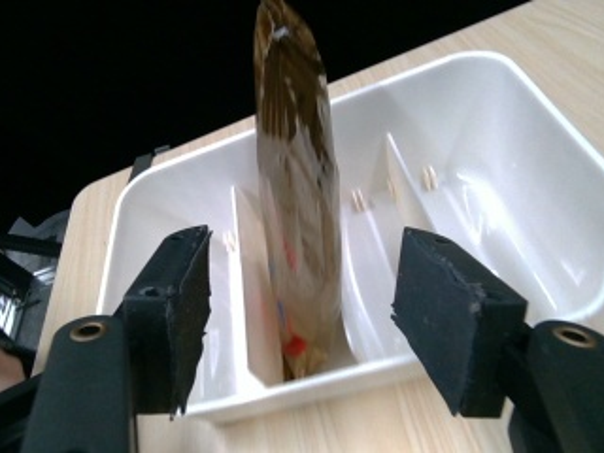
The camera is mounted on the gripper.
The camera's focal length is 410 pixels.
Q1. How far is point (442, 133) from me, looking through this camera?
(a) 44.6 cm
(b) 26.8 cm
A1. b

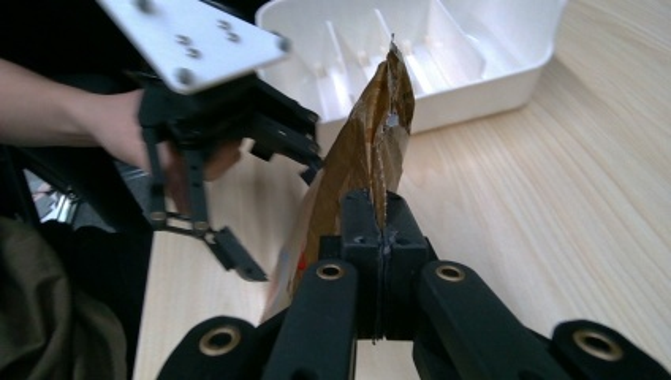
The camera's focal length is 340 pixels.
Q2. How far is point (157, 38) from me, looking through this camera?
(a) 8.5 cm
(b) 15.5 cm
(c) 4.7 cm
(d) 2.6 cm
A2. b

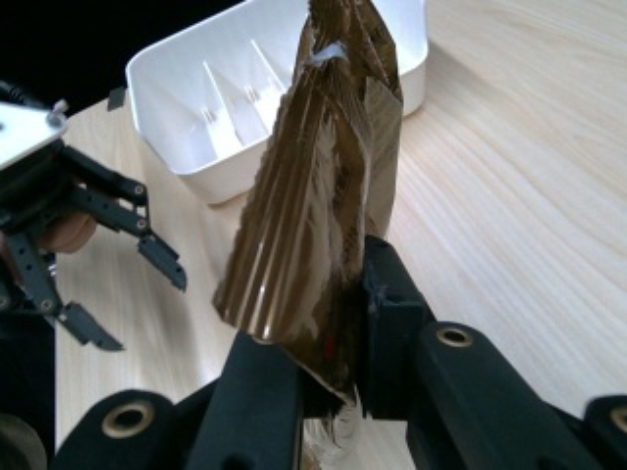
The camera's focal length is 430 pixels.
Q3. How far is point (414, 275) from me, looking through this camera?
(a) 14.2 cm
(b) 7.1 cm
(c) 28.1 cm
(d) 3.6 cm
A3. c

